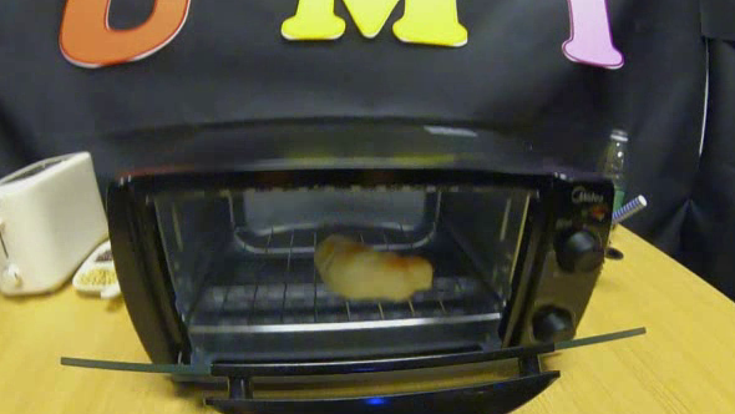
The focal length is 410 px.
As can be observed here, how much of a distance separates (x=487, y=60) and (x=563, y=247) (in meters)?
0.57

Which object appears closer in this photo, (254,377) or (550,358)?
(254,377)

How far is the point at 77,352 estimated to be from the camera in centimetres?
29.2

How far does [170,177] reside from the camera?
20.7 centimetres

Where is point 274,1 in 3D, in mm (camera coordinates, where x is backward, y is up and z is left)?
(-607, 419, 165)

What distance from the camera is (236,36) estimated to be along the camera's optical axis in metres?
0.61

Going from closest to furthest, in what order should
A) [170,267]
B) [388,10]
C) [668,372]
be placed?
[170,267]
[668,372]
[388,10]

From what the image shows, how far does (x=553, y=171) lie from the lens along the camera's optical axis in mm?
251

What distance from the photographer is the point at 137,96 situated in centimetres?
60.1

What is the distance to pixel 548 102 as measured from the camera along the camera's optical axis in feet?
2.34

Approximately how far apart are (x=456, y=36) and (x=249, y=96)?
389mm

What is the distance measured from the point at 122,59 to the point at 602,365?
86.1 cm

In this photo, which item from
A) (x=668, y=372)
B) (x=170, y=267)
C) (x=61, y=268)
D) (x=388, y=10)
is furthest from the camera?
(x=388, y=10)

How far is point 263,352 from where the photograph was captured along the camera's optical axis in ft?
0.87

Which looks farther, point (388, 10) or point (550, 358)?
point (388, 10)

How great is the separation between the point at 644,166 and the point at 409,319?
2.664 feet

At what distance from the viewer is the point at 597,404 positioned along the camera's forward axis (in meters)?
0.25

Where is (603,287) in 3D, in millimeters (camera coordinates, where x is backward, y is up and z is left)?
(-439, -107, -304)

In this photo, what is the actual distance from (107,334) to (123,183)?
235 mm

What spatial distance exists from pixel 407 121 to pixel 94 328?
0.60 metres

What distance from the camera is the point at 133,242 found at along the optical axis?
211mm

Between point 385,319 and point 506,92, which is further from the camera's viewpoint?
point 506,92

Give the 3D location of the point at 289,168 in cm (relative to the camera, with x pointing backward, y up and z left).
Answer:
(-21.6, 2.4, 4.3)
